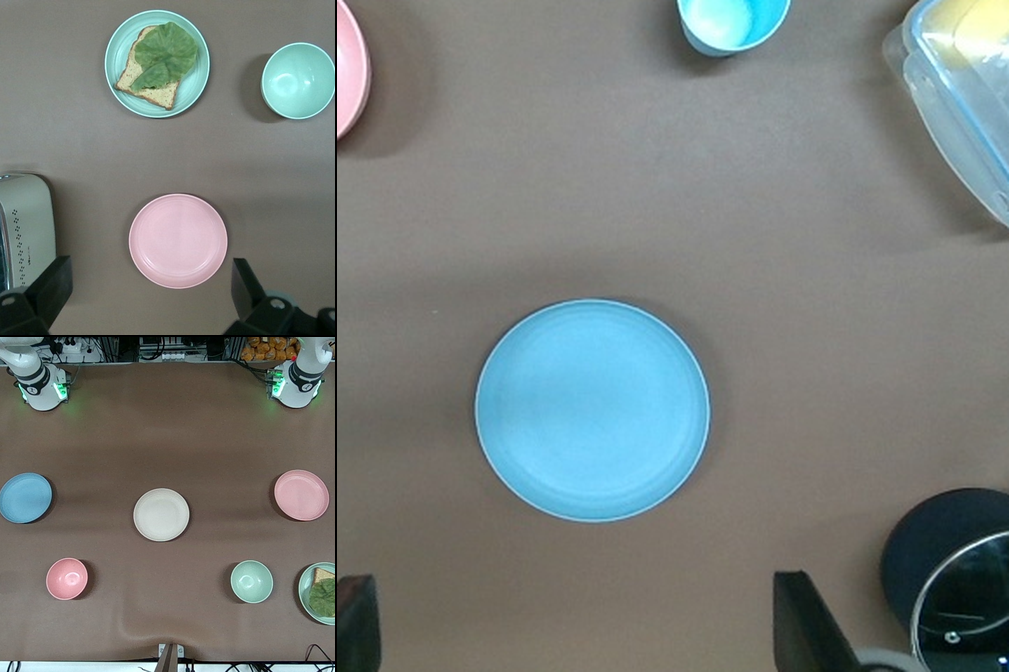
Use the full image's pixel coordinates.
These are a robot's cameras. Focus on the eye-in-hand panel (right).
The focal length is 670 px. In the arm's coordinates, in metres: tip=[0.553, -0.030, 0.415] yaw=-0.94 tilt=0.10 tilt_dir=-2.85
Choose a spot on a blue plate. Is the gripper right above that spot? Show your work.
Blue plate: at (593, 410)
Spot straight below the gripper: (621, 304)
Offset right in the picture ≈ -0.027 m
Offset up in the picture ≈ -0.096 m
Picture right, in the arm's axes = (cos(yaw), sin(yaw)) = (cos(-0.94), sin(-0.94)) = (0.590, -0.808)
Picture up, in the arm's axes = (-sin(yaw), cos(yaw)) = (0.808, 0.590)
Move = offset right · picture right + offset up · picture up = -0.027 · (0.590, -0.808) + (-0.096) · (0.808, 0.590) = (-0.093, -0.035) m
Target = tip + move = (0.553, -0.030) + (-0.093, -0.035) = (0.460, -0.065) m
Length of the move = √((-0.093)² + (-0.035)²) = 0.099 m
Lined up (within 0.02 m)? 0.099 ≥ 0.02, so no
